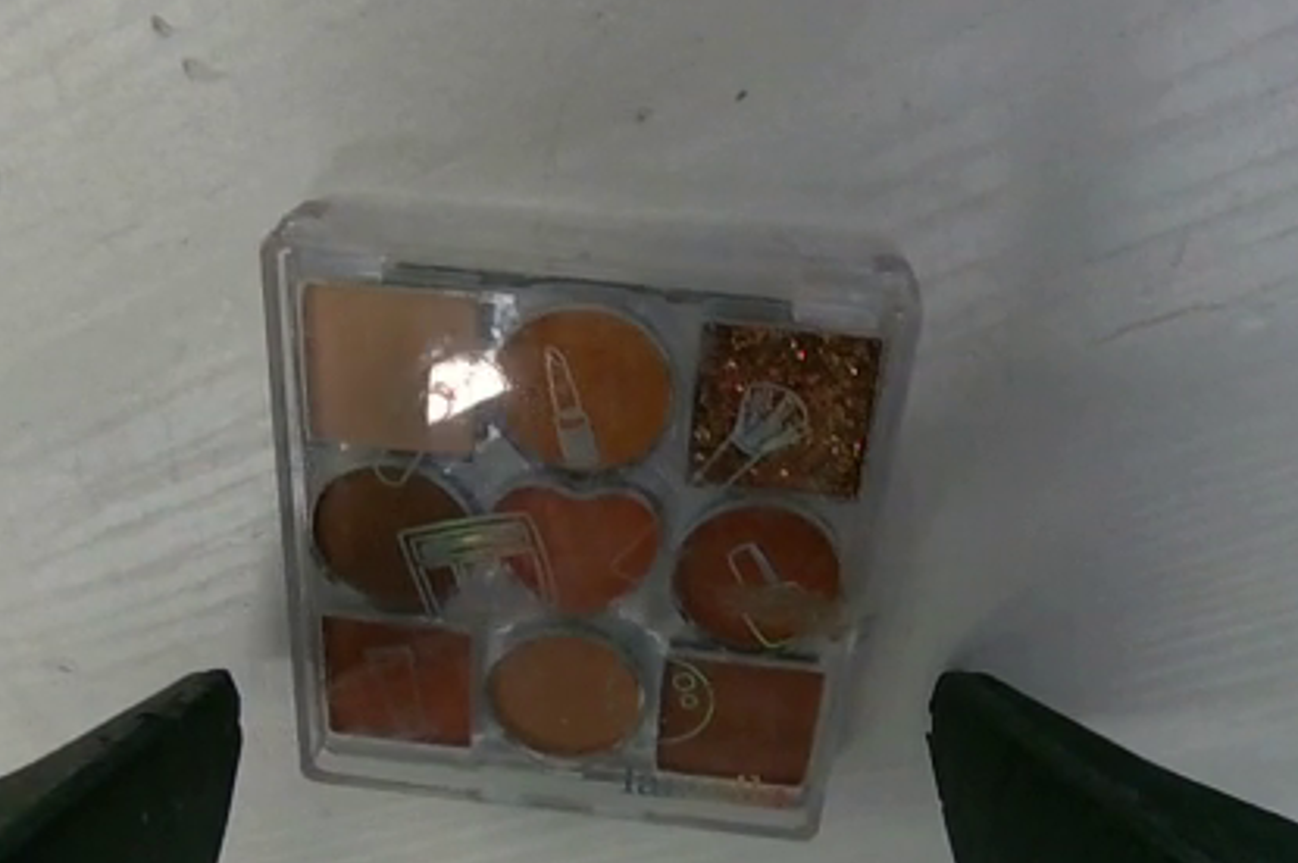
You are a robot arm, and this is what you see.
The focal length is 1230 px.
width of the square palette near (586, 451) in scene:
6.6 centimetres
